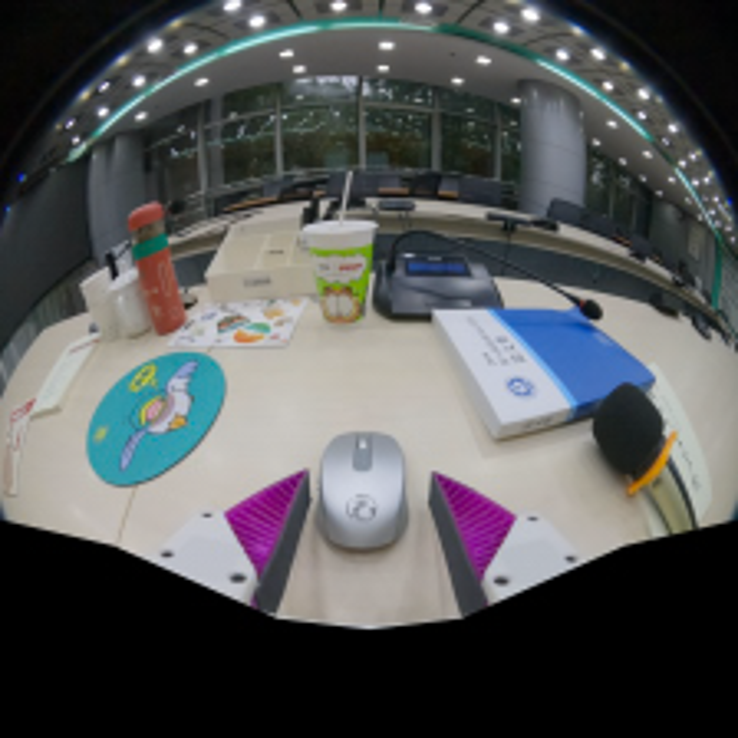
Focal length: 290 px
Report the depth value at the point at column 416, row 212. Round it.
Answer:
132 cm
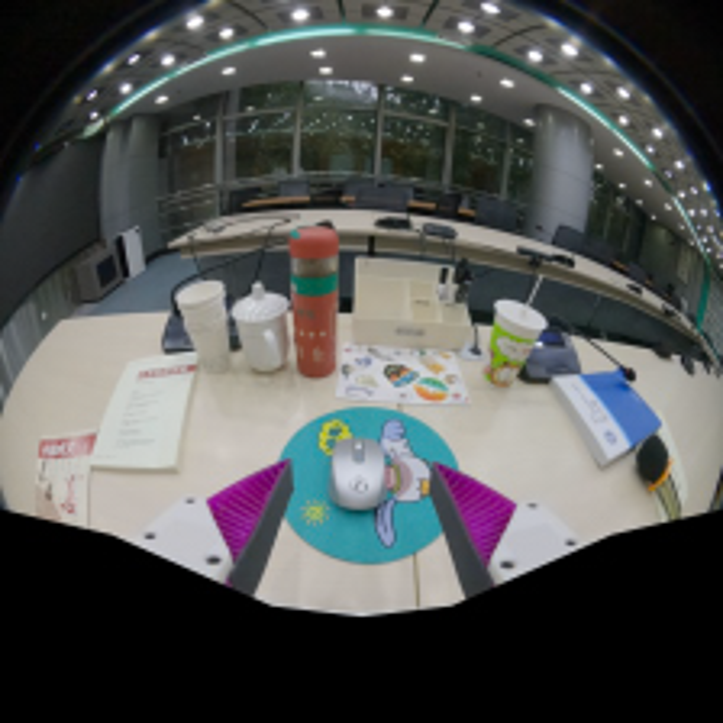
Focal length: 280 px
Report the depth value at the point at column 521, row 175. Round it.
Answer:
407 cm
